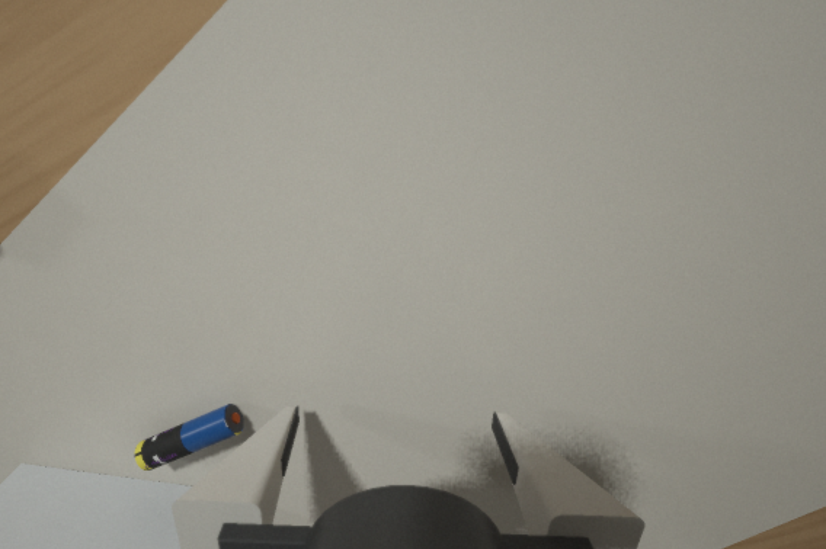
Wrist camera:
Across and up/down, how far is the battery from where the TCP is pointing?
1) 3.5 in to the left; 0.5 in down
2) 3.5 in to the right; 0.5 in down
1

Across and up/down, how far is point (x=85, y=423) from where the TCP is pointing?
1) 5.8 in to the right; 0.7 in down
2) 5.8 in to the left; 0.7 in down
2

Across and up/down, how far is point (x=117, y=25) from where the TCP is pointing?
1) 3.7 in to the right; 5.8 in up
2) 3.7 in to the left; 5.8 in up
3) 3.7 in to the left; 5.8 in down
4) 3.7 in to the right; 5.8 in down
2

